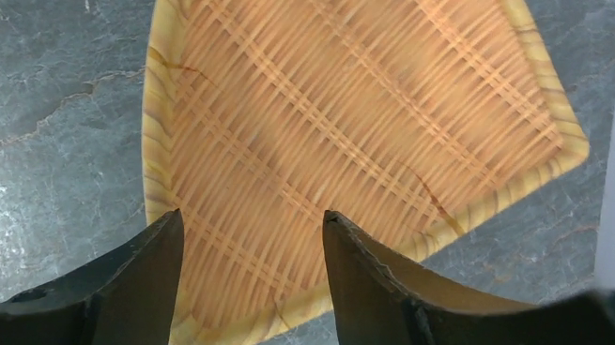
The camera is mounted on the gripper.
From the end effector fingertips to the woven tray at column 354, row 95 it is 95 millimetres.
